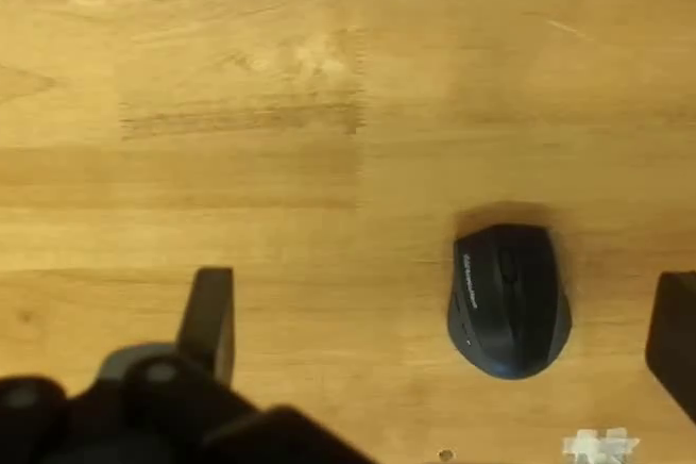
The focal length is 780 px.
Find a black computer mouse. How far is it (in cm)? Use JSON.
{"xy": [507, 303], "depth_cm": 43.5}
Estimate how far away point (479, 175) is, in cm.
44.0
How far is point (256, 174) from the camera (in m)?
0.445
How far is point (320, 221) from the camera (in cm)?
45.5
